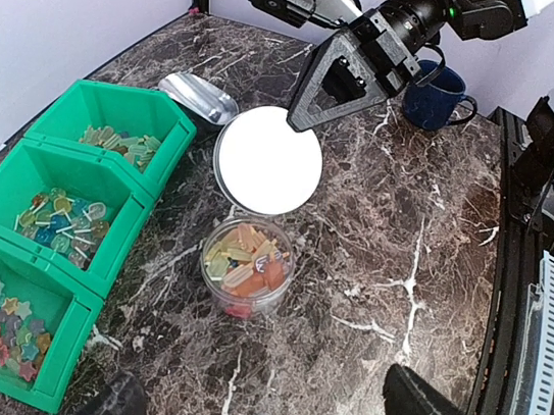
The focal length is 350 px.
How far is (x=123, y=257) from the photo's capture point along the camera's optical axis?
0.32 metres

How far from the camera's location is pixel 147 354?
11.59 inches

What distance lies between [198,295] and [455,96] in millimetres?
448

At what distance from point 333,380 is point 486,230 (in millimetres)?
295

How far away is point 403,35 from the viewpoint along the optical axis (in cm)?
26.2

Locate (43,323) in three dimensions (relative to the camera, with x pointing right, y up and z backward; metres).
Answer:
(-0.236, -0.119, -0.287)

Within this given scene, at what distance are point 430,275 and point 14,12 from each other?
0.67m

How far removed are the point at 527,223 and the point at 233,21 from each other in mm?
681

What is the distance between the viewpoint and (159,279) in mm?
340

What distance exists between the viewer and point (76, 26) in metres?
0.48

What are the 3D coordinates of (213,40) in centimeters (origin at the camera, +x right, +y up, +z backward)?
(-12.2, 33.0, -62.9)

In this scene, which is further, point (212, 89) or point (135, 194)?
point (212, 89)

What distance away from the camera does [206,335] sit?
0.31 metres

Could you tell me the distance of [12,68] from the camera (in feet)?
1.33

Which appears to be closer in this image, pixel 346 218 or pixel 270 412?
pixel 270 412

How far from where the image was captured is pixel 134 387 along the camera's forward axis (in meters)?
0.08

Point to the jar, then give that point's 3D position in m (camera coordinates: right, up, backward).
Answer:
(290, 267), at (0.012, -0.053, -0.306)

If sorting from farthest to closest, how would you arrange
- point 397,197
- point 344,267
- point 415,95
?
point 415,95 → point 397,197 → point 344,267
